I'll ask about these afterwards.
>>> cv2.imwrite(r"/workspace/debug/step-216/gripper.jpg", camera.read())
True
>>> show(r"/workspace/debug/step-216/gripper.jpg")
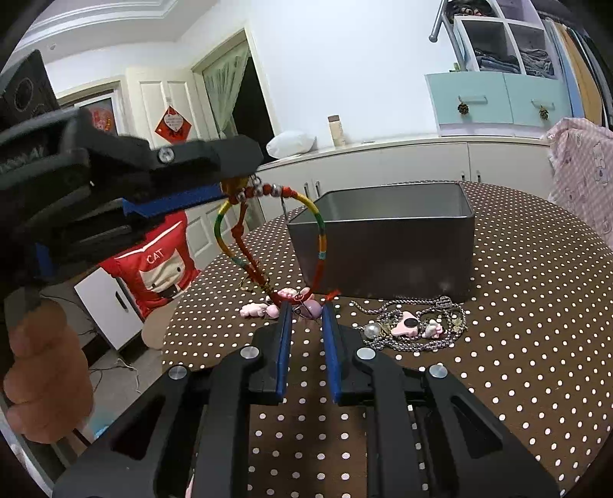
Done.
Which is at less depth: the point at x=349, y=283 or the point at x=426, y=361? point at x=426, y=361
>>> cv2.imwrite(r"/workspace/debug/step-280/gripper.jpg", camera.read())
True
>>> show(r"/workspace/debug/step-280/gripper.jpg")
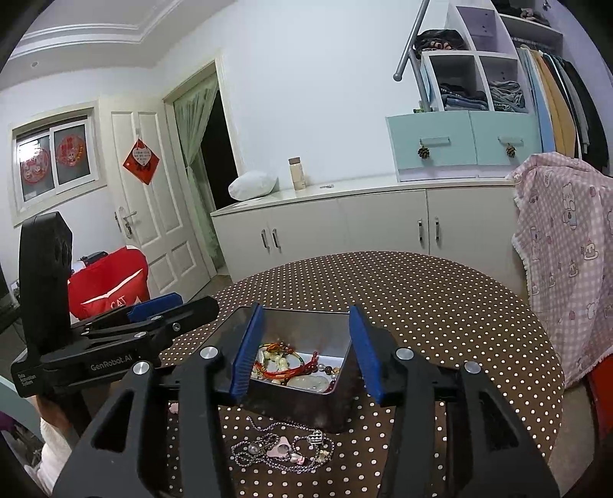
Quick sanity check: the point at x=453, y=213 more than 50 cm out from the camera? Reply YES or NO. YES
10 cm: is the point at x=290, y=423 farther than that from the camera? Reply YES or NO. YES
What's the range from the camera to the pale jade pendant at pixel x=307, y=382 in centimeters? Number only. 21
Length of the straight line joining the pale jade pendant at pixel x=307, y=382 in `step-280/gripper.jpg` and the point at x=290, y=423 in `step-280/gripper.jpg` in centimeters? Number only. 5
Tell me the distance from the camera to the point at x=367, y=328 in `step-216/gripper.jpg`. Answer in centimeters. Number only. 15
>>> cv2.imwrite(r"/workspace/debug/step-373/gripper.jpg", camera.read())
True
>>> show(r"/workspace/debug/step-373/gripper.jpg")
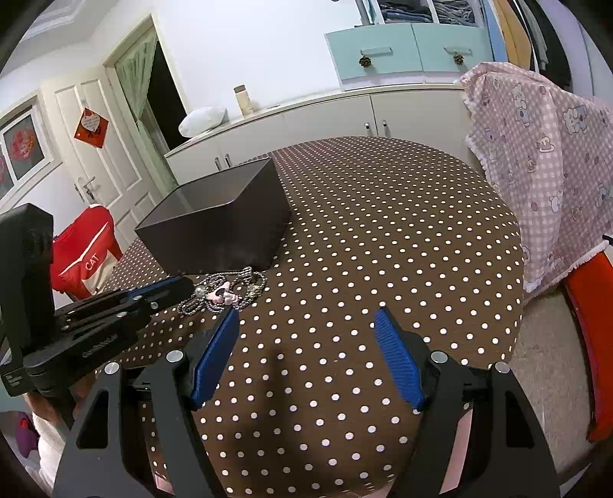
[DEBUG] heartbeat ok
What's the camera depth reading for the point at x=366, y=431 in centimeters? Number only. 9
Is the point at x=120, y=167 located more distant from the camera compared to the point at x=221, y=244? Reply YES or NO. YES
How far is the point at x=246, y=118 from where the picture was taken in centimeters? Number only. 93
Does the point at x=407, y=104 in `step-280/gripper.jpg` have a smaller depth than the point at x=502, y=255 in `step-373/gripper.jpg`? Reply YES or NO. NO
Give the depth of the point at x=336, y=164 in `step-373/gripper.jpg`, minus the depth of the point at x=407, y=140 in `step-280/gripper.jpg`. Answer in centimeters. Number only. -50
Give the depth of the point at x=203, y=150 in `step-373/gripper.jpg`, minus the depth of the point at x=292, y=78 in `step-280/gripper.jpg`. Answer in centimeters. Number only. -16
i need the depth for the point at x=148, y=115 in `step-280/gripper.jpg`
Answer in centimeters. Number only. 155
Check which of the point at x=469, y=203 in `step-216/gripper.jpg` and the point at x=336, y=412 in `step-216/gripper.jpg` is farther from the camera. point at x=469, y=203 in `step-216/gripper.jpg`
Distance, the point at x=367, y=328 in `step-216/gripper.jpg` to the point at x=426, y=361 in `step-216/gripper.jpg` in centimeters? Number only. 5
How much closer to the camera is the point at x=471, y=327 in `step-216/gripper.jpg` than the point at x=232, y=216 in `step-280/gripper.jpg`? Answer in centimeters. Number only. 112
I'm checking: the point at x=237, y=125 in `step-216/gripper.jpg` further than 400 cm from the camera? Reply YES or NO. NO
